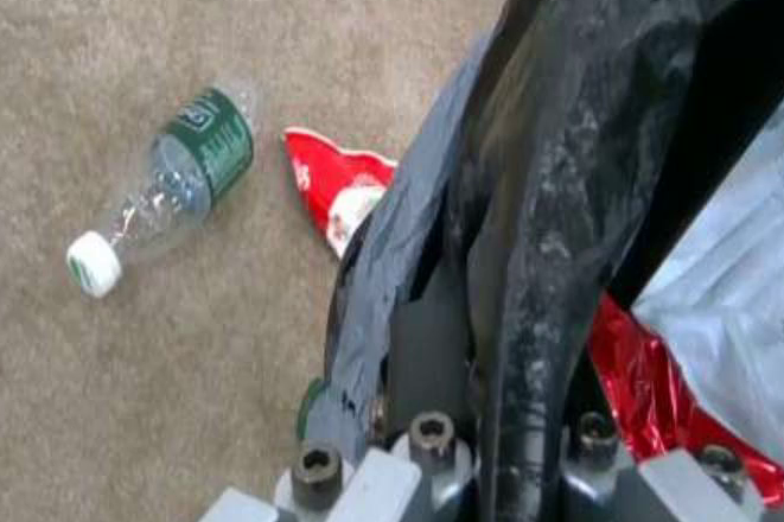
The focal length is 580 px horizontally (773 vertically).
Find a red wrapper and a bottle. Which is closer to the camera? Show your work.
Red wrapper: pixel (339, 193), depth ≈ 52.3 cm
Bottle: pixel (167, 190), depth ≈ 42.9 cm
Compare the depths: 42.9 < 52.3
Closer to the camera: bottle
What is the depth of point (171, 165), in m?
0.431
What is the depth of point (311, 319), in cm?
51.6
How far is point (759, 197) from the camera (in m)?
0.215
